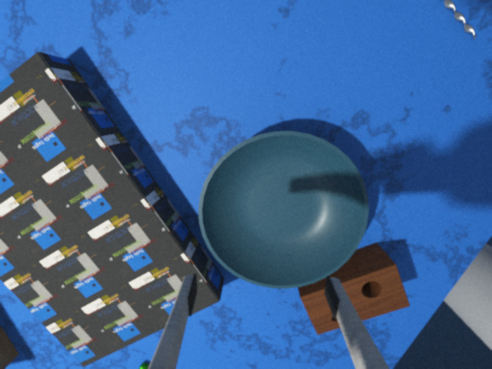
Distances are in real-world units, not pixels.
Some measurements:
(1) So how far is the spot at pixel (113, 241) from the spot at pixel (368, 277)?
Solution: About 21.0 cm.
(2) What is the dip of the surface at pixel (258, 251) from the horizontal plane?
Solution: About 37°.
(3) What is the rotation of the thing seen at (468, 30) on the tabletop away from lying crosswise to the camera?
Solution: About 43°.
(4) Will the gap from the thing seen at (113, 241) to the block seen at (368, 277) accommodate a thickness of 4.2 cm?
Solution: Yes.
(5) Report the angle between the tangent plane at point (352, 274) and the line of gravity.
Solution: About 0°.
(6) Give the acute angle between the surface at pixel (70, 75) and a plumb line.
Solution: About 0°.
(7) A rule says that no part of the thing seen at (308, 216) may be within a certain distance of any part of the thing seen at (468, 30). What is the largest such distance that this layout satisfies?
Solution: About 12.4 cm.
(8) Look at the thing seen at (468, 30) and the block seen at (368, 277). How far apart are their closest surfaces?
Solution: About 17.3 cm.
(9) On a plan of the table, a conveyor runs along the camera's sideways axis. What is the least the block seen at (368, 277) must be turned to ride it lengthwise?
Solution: About 24°.
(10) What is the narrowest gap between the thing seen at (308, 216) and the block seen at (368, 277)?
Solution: About 0.4 cm.
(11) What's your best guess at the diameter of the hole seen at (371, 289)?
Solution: About 1.6 cm.
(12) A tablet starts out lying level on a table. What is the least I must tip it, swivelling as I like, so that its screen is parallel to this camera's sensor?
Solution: About 16°.
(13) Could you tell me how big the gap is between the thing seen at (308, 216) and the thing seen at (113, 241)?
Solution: About 1.9 cm.
